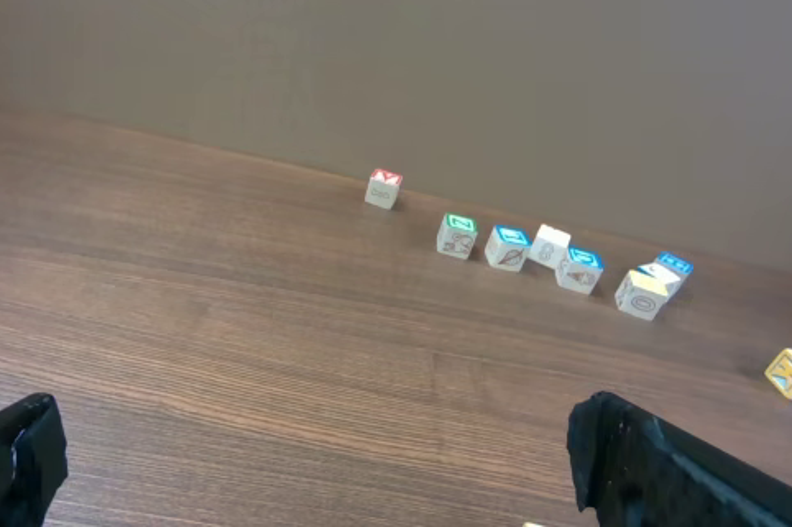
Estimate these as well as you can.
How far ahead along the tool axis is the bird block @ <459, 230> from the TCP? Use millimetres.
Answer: That'd be 380 millimetres.
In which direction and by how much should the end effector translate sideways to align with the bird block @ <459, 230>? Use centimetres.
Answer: Just about 12 centimetres right.
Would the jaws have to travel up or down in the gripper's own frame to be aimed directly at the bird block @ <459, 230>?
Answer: The gripper should go down.
